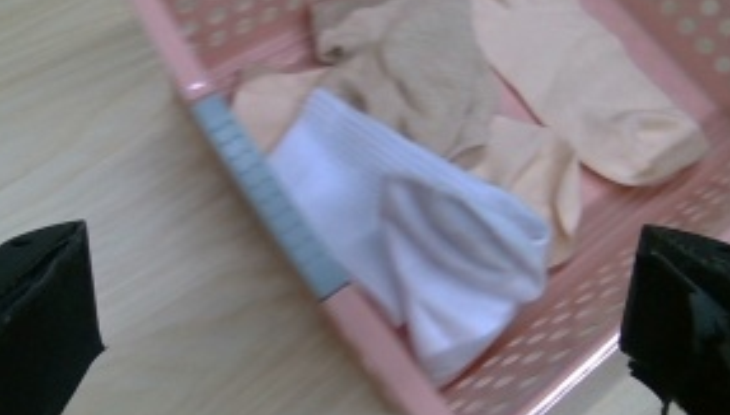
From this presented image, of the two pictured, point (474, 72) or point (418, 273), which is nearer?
point (418, 273)

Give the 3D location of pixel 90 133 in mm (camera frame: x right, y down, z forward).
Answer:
(-133, -36, 255)

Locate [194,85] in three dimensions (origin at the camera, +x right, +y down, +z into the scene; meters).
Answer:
(-0.059, -0.042, 0.185)

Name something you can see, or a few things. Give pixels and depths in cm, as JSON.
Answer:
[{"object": "white sock", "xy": [418, 225], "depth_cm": 22.2}, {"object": "pink basket", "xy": [189, 6], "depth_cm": 23.3}]

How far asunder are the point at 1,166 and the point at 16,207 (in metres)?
0.022

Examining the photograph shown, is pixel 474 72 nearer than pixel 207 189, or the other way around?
pixel 207 189

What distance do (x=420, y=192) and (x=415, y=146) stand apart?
0.048 meters

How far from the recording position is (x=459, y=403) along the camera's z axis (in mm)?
211

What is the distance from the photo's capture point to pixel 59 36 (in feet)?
0.885

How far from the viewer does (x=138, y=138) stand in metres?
0.260

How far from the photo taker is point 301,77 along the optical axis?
0.932ft

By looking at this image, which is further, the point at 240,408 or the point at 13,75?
the point at 13,75

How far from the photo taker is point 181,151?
0.263 metres

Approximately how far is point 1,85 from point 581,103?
306mm

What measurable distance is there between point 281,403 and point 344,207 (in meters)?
0.091

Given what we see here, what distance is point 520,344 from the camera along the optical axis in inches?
9.57

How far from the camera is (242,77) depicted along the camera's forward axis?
0.274 m

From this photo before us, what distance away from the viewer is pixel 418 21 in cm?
28.8
